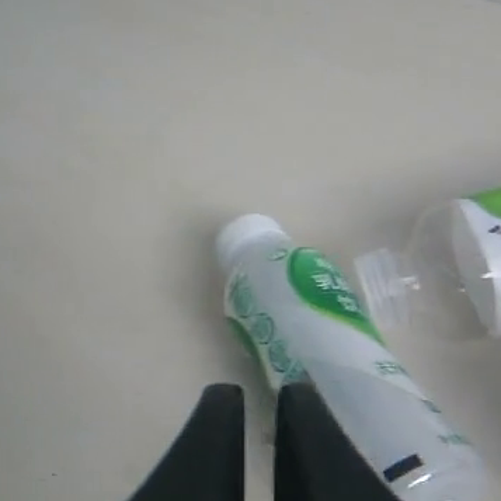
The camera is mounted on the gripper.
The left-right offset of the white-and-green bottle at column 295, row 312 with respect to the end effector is 0.7 inches right.
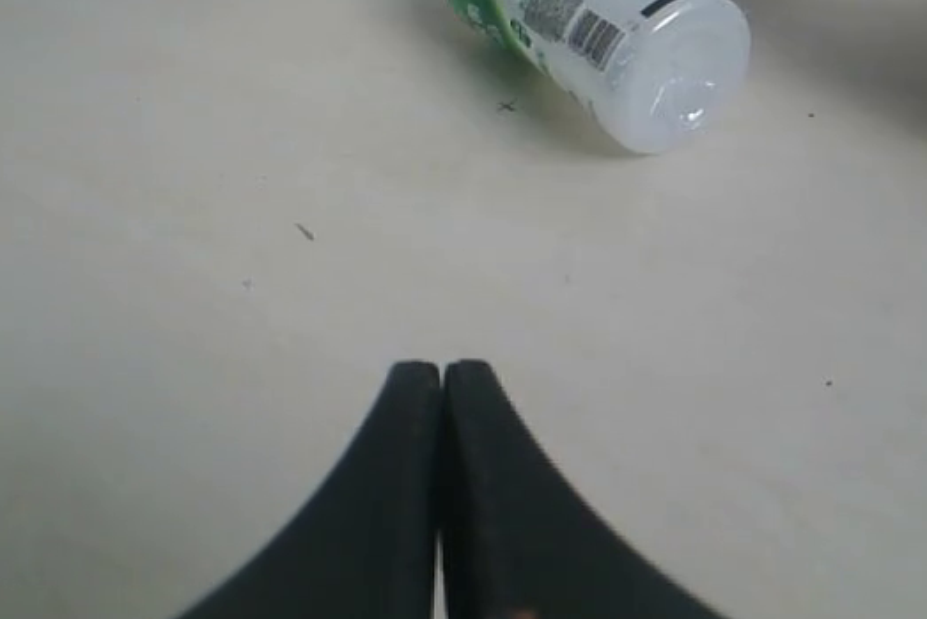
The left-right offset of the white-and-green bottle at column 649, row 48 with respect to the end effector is 3.0 inches right.
